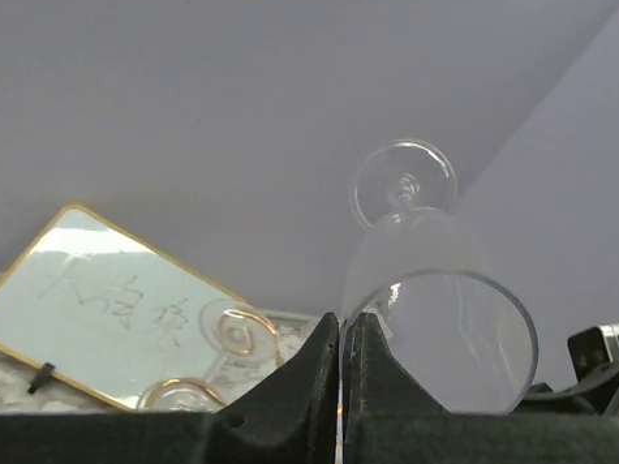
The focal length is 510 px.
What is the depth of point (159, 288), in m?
0.727
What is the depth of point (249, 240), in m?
0.889
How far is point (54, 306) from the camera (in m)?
0.658
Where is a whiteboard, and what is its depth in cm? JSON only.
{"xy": [97, 305], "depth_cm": 68.2}
